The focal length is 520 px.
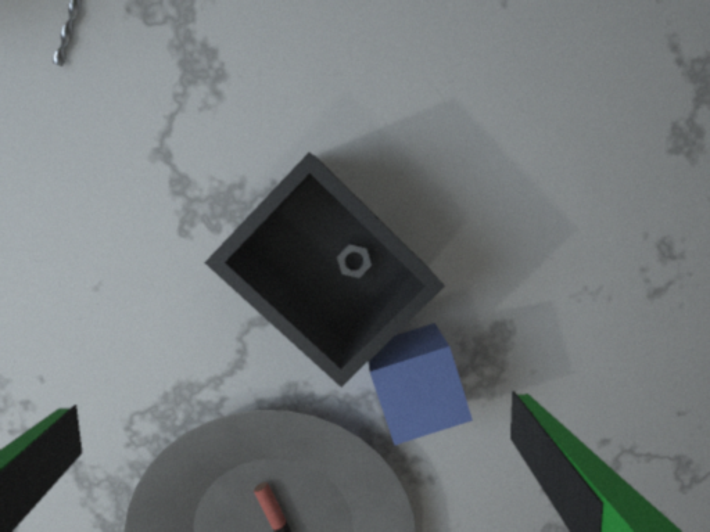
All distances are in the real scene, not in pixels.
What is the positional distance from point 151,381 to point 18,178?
0.510 ft

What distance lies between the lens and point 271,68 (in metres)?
0.319

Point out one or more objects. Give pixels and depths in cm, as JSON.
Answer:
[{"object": "bin", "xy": [312, 276], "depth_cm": 34.0}, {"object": "battery", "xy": [271, 507], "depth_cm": 35.6}, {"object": "block", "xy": [418, 384], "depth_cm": 30.5}, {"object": "nut", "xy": [352, 270], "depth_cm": 32.9}]

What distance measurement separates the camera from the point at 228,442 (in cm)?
34.9

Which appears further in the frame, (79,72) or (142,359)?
(142,359)

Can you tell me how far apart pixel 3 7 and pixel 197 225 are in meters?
0.170

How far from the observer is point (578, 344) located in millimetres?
355

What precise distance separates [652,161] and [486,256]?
0.399ft

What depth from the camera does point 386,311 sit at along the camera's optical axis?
31.0cm

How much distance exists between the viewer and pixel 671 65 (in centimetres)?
32.4

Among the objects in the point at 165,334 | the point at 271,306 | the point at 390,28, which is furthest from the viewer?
the point at 165,334

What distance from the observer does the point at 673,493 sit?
14.80 inches

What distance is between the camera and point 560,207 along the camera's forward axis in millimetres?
338

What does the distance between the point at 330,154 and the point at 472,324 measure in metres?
0.147

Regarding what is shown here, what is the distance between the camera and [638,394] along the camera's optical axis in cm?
36.2

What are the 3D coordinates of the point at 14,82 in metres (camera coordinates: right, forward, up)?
(-0.208, 0.318, 0.112)

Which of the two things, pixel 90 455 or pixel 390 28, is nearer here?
pixel 390 28

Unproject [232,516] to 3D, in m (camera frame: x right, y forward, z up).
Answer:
(-0.087, 0.367, -0.177)
